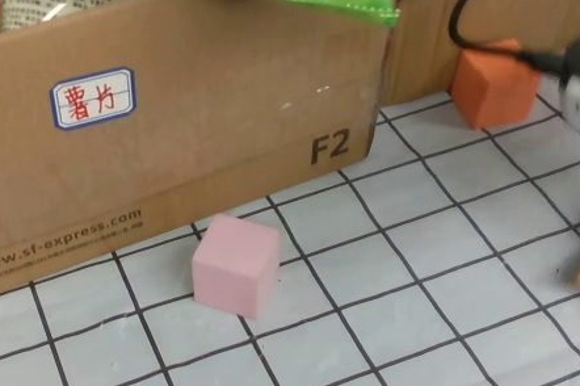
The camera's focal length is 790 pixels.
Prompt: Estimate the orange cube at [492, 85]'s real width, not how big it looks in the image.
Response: 5.1 centimeters

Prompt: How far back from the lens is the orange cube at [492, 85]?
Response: 47.4 centimeters

